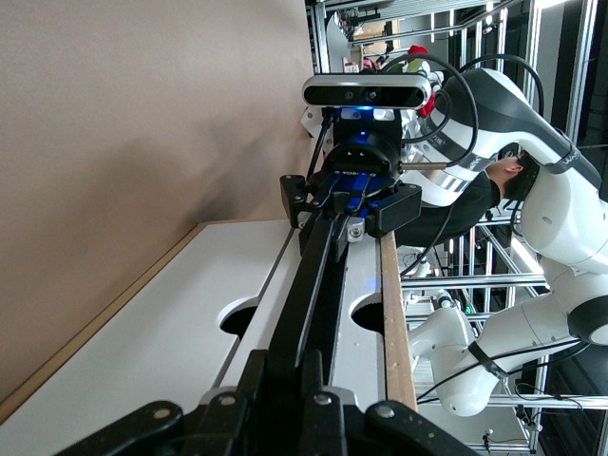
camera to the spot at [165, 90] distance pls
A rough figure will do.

The camera sees the spot at [165, 90] at a depth of 36cm.

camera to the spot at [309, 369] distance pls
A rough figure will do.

The camera sees the spot at [309, 369] at a depth of 14cm.

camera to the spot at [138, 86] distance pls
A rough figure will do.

The camera sees the spot at [138, 86] at a depth of 32cm.

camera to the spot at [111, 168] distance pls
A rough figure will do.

The camera sees the spot at [111, 168] at a depth of 28cm.

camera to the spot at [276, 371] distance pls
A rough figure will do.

The camera sees the spot at [276, 371] at a depth of 14cm.

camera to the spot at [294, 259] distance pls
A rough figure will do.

The camera sees the spot at [294, 259] at a depth of 30cm.

